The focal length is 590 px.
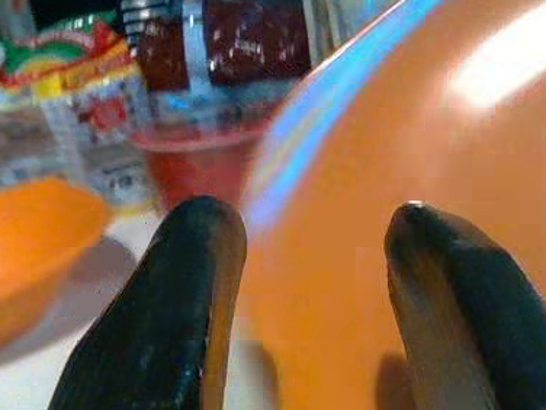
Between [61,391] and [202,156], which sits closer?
[61,391]

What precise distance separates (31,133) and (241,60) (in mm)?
180

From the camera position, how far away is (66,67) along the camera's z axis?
19.84 inches

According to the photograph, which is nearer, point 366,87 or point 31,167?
point 366,87

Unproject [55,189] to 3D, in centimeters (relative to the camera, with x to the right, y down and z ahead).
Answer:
(-16.2, -1.1, 43.9)

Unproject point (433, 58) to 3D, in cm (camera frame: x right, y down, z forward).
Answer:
(4.4, -4.0, 16.1)

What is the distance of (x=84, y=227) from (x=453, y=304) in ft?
1.154

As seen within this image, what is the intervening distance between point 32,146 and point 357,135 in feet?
1.266

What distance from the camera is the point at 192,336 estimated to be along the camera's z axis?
6.6cm

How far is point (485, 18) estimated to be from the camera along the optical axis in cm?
16.1

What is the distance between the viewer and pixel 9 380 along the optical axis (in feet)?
1.038

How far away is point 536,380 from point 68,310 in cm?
35.5

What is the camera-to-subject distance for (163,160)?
407mm

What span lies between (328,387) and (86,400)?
0.060 meters

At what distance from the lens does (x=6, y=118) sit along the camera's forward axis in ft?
1.523

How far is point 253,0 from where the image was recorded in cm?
49.7

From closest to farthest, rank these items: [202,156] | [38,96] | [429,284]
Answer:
1. [429,284]
2. [202,156]
3. [38,96]

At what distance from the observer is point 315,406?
11.0 centimetres

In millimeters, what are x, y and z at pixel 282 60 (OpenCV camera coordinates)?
(8, -120, 486)

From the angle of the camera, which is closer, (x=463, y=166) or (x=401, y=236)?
(x=401, y=236)

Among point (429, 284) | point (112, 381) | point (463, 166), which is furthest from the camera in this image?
point (463, 166)

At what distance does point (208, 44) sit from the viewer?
0.480 meters

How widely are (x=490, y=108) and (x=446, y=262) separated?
91mm
